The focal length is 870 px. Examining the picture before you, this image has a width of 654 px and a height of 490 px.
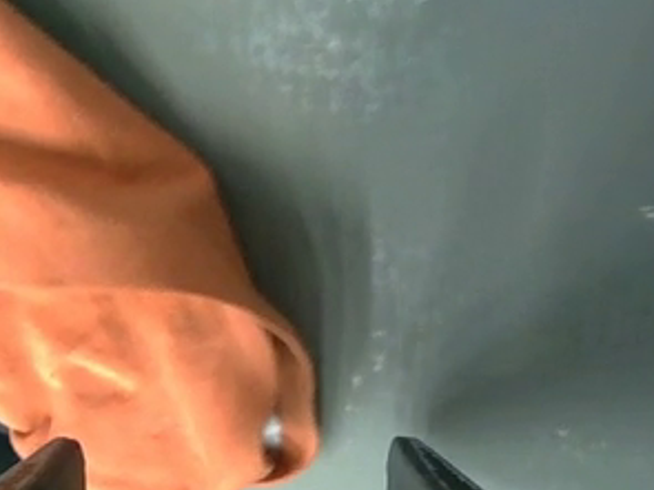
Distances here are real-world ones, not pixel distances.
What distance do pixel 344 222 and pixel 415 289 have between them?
0.59 inches

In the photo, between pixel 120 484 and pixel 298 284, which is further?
pixel 120 484

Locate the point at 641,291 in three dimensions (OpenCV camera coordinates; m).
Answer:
(0.041, 0.006, 0.117)

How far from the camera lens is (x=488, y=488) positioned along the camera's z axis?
149 millimetres

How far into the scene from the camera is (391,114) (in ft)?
0.400

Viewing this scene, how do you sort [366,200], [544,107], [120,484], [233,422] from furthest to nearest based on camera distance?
[120,484]
[233,422]
[366,200]
[544,107]

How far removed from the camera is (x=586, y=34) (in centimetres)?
10.4

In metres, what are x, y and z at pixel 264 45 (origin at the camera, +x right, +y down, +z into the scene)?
(-0.009, -0.028, 0.126)

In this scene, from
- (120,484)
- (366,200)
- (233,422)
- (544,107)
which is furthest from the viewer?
(120,484)

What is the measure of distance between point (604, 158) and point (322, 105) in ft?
0.129

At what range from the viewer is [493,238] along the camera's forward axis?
0.124 metres

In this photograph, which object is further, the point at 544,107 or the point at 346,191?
the point at 346,191

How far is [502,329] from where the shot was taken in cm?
13.1

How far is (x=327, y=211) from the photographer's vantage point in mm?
136

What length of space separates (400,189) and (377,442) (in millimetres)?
53

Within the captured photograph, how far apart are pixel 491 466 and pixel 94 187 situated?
3.15 inches

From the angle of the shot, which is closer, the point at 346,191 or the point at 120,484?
the point at 346,191

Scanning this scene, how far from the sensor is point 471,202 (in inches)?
4.83

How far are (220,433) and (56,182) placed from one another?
0.174 ft

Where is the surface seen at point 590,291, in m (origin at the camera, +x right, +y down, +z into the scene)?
(0.035, 0.007, 0.120)

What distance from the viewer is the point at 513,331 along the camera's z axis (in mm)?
130

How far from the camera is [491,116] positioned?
115 mm
